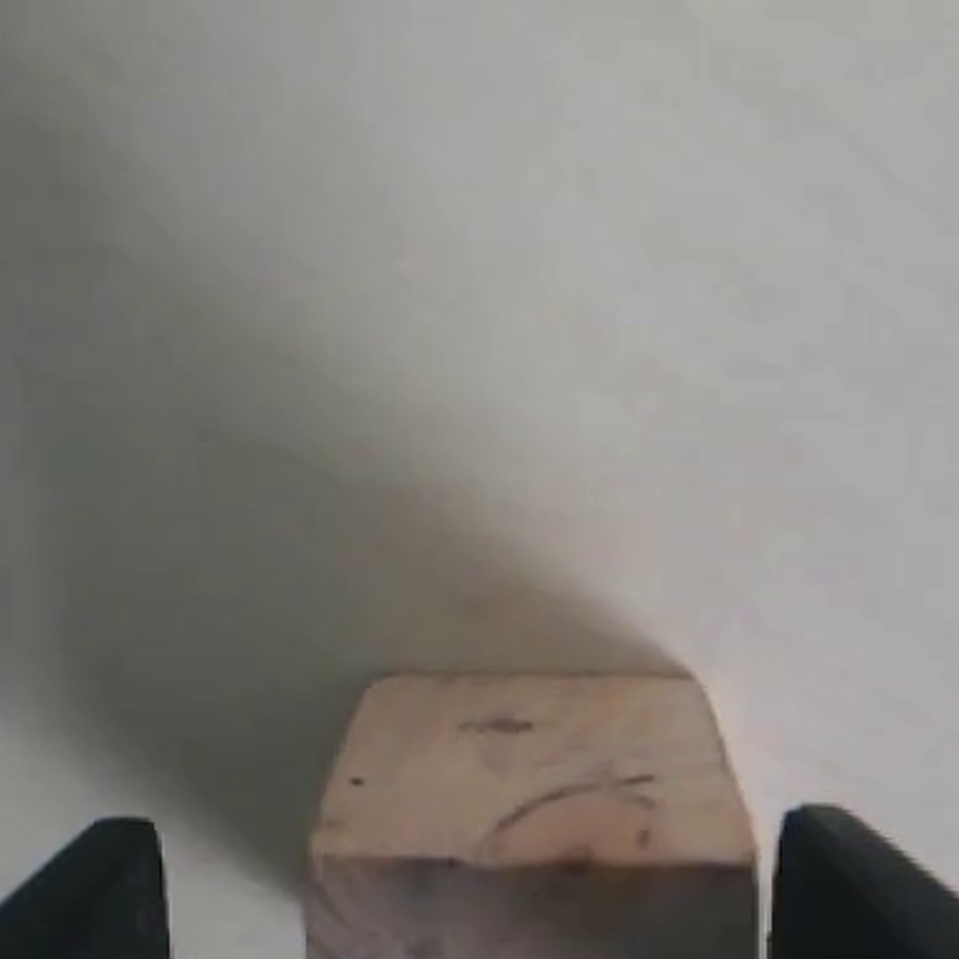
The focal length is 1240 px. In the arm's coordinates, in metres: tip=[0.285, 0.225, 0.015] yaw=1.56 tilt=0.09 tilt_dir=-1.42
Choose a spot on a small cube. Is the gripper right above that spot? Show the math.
Small cube: at (537, 937)
Going straight down, the gripper lands at: (469, 910)
Error right in the image ≈ 0.007 m
Error up in the image ≈ 0.005 m, after correcting for the viewing angle (in raw pixels, the point is below the landing spot)
Image right, in the arm's axes = (cos(yaw), sin(yaw)) = (cos(1.56), sin(1.56)) = (0.011, 1.000)
Image up, in the arm's axes = (-sin(yaw), cos(yaw)) = (-1.000, 0.011)
Move = error right × image right + error up × image up = 0.007 × (0.011, 1.000) + 0.005 × (-1.000, 0.011) = (-0.005, 0.007) m
Target = tip + move = (0.285, 0.225) + (-0.005, 0.007) = (0.280, 0.232) m
Distance to move = √((-0.005)² + 0.007²) = 0.009 m
Lined up (within 0.02 m)? 0.009 < 0.02, so yes
